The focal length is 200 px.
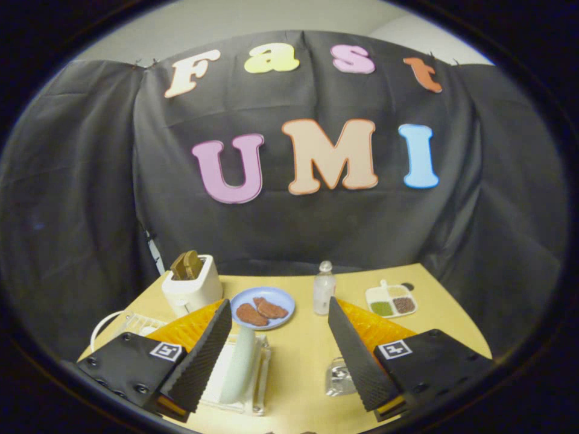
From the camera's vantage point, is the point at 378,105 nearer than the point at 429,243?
Yes

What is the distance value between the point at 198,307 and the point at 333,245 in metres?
0.609

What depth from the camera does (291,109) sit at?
654 mm

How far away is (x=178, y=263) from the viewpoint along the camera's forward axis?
1.580 feet

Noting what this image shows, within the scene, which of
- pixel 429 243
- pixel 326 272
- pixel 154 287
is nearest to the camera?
pixel 326 272

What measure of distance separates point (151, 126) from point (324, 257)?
3.598 feet

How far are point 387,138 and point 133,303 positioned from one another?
4.089 feet

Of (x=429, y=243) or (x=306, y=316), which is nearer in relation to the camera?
(x=306, y=316)

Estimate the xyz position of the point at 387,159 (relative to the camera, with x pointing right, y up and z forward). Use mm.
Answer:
(397, 271, 701)

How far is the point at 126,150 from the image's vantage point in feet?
2.196

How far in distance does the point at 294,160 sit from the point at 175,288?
0.631 m

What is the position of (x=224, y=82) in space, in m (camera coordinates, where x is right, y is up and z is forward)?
(-0.273, 0.670, 0.618)

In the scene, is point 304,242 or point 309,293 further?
point 304,242

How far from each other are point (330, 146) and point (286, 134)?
0.572ft

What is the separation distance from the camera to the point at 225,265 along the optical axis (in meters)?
0.902

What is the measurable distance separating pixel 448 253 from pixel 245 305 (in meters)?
0.978

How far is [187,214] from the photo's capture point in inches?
32.19

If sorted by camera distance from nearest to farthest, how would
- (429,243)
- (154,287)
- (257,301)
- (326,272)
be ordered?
(326,272) < (257,301) < (154,287) < (429,243)

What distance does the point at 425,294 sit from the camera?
52.5 cm

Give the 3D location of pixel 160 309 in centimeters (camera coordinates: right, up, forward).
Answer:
(-44.4, -36.0, 49.7)

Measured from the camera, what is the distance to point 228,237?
0.850 meters

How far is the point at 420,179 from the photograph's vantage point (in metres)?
0.705

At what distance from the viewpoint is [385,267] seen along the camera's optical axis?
2.694 ft
